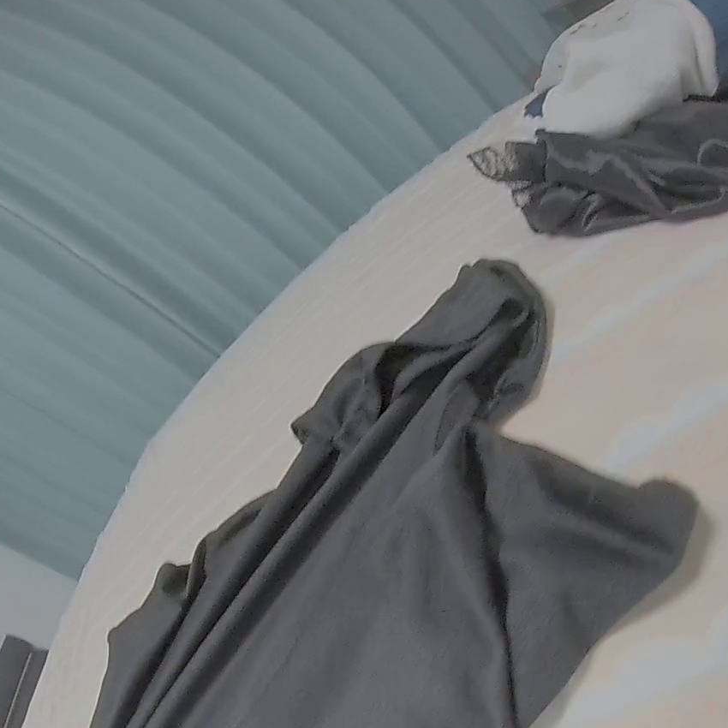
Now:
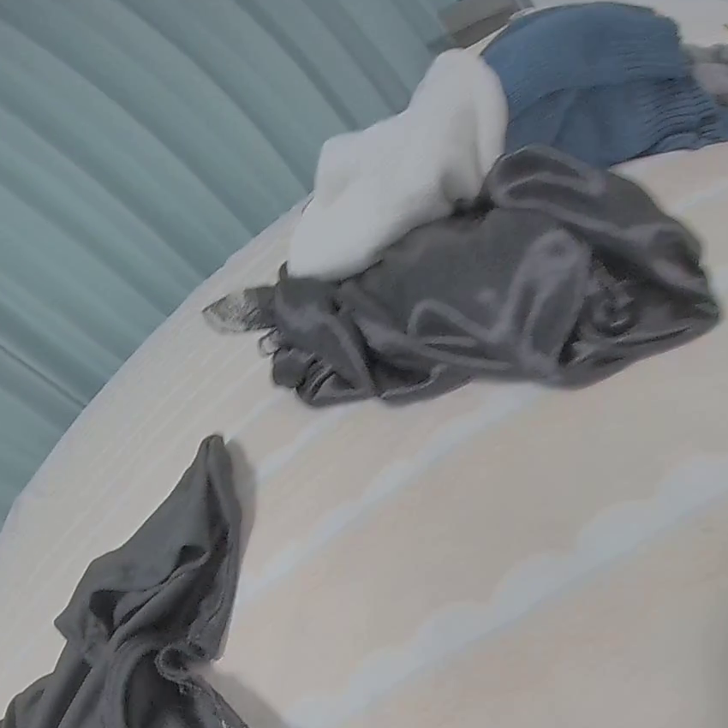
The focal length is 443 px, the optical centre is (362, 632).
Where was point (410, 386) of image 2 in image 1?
[699, 203]
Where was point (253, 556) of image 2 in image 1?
[568, 322]
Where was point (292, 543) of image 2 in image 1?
[617, 303]
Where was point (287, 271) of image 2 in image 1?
[549, 131]
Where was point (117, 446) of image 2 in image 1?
[298, 342]
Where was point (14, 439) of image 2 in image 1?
[147, 390]
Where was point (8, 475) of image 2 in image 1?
[138, 426]
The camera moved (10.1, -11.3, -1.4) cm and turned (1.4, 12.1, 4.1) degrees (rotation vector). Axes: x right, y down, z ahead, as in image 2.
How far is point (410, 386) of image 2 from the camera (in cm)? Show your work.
Same point in image 1: (699, 203)
Lens distortion: too large to triangulate
Estimated depth ≈ 18.0 cm
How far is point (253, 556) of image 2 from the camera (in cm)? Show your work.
Same point in image 1: (568, 322)
Lens distortion: too large to triangulate
Estimated depth ≈ 20.8 cm
